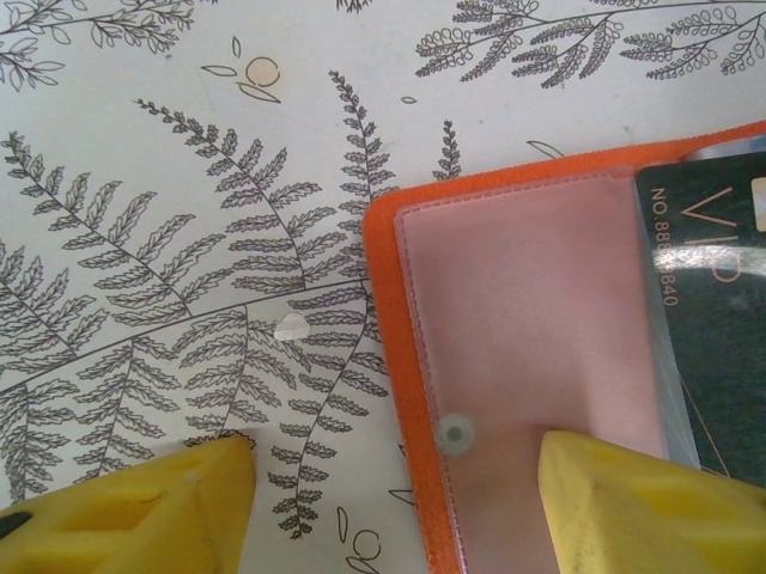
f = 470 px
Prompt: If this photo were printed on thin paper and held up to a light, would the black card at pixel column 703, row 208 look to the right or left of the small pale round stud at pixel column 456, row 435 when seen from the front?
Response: right

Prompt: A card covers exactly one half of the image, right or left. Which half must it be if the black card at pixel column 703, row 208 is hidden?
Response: right

